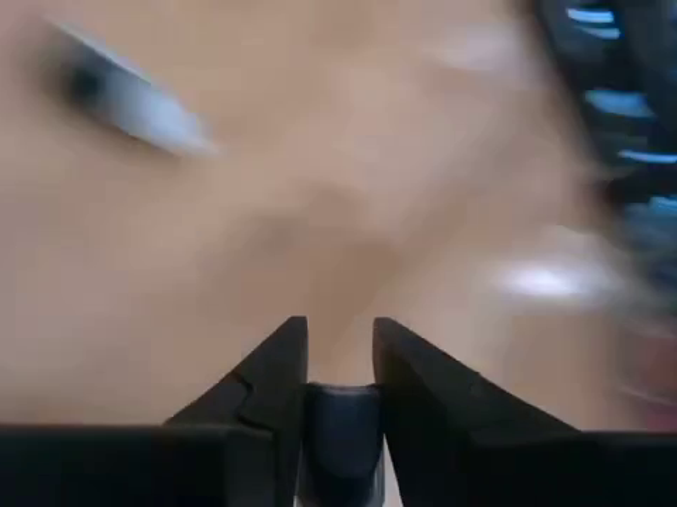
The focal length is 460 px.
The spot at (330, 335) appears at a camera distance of 7.2in.
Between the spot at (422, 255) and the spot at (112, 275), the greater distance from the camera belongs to the spot at (422, 255).
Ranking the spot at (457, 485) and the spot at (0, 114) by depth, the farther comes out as the spot at (0, 114).
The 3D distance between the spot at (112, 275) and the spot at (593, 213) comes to 18.3in.
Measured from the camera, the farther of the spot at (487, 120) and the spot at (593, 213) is the spot at (593, 213).
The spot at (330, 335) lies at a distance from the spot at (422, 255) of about 3.2in.
